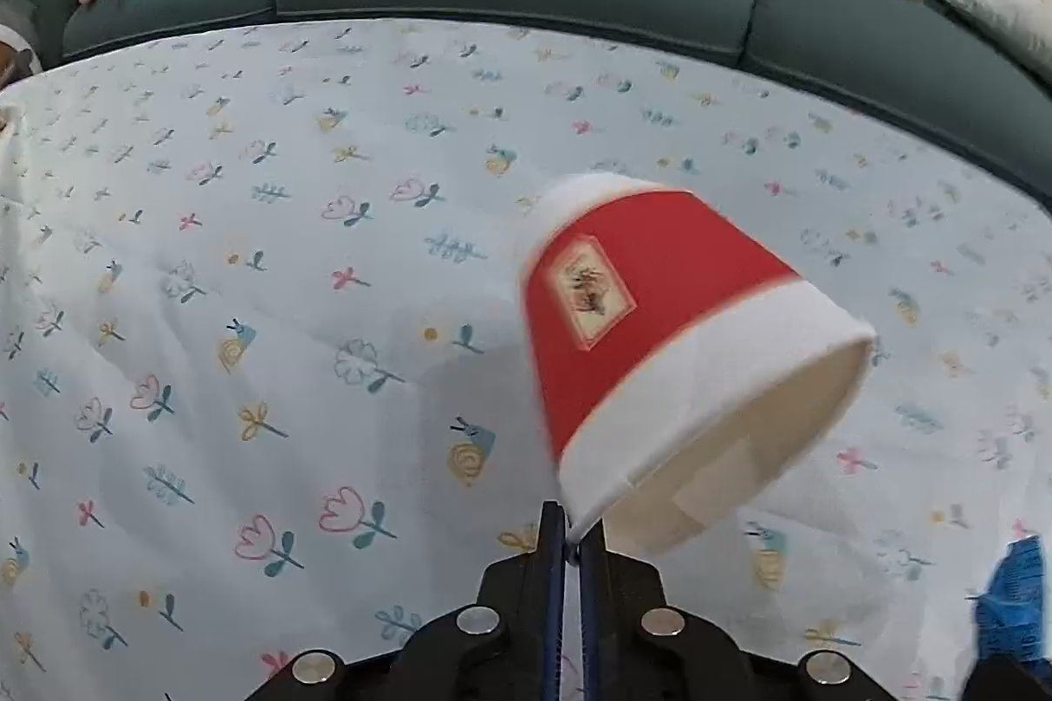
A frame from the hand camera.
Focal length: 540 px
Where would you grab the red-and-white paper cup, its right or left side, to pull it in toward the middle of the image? Left
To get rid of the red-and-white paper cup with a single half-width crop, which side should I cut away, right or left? Right
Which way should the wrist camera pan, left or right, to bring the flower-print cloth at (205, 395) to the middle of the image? Left
